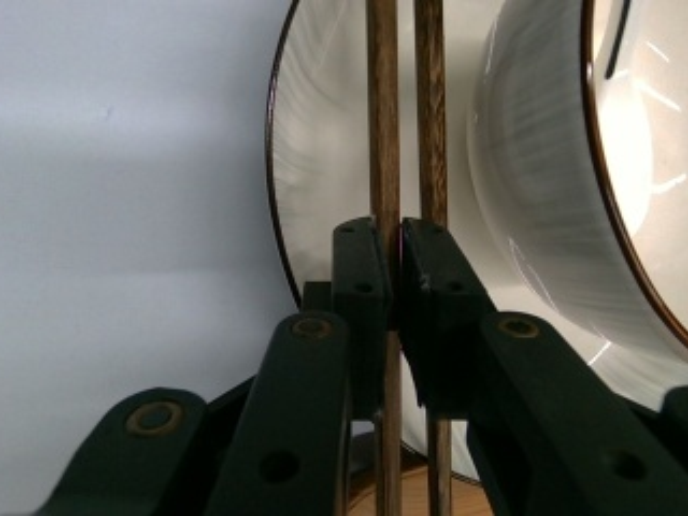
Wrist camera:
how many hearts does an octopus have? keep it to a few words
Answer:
three hearts
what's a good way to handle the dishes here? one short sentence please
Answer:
grip them gently and keep them level, since they could chip or break if dropped.
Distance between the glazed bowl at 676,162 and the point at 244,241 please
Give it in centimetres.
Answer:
13.2cm
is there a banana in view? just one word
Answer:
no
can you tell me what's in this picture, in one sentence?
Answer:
a dark gripper is over two thin brown wooden sticks lying across a pale, dark-rimmed dish, with a matching bowl at the right, on a whitish surface.
